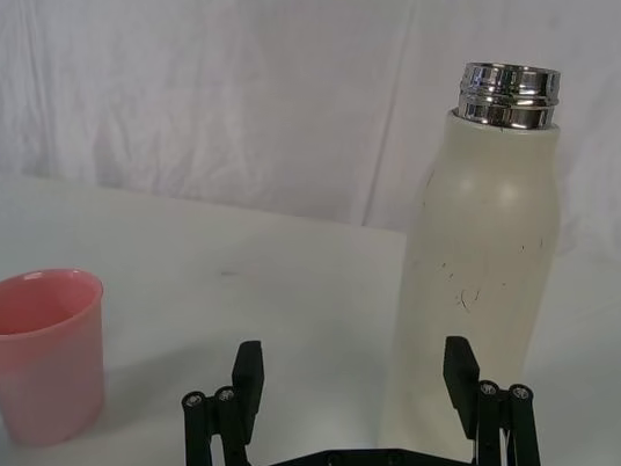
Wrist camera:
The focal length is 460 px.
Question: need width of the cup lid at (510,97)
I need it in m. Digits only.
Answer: 0.024

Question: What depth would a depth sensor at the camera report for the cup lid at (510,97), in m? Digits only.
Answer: 0.175

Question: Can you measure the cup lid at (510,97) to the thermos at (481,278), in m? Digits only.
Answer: 0.075

